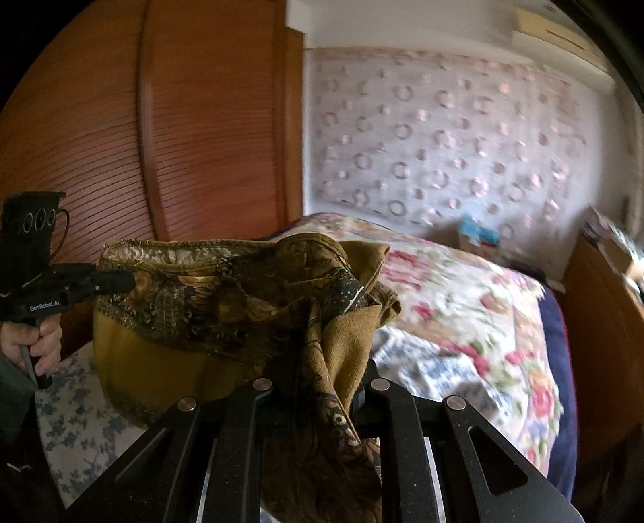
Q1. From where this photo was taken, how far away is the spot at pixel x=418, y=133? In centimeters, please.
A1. 149.4 centimeters from the camera.

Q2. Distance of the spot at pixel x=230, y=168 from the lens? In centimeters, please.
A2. Its depth is about 89.8 centimeters.

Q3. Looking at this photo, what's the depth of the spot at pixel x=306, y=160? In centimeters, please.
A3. Maybe 208.6 centimeters.

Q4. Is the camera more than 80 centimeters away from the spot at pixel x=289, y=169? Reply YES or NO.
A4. YES

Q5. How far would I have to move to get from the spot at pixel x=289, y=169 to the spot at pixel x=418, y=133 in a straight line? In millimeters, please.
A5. ~1018 millimeters

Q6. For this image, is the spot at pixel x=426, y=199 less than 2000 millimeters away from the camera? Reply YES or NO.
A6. YES

